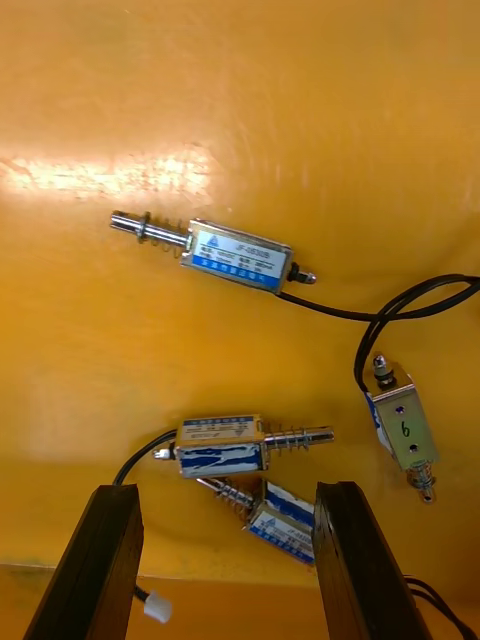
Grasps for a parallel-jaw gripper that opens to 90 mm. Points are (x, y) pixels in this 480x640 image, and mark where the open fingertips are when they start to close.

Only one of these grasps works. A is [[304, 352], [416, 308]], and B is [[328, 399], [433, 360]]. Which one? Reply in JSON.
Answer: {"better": "B", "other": "misses"}

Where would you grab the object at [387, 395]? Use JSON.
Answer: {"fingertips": [[347, 448], [452, 408]]}

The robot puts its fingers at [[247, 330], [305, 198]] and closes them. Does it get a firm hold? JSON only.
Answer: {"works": true}

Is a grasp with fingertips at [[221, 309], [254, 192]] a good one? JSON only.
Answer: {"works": true}

